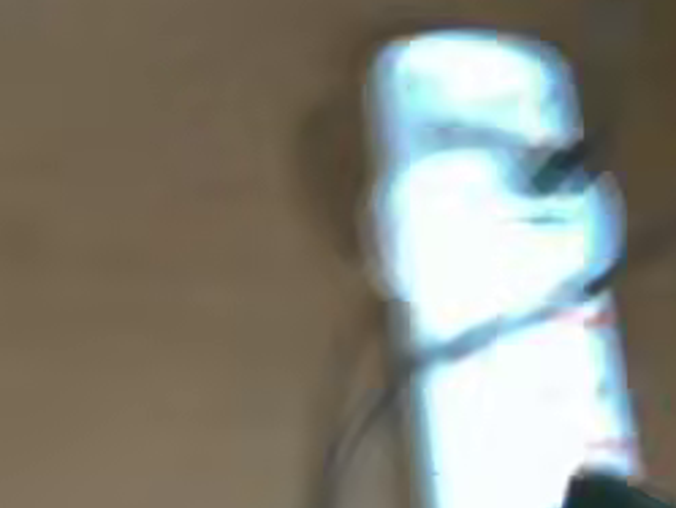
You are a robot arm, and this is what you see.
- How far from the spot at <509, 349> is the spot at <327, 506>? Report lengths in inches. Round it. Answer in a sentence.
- The spot at <509, 349> lies at a distance from the spot at <327, 506> of about 3 in.
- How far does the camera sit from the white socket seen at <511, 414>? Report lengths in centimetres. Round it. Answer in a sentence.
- Relative to the camera, the white socket seen at <511, 414> sits at a depth of 32 cm.
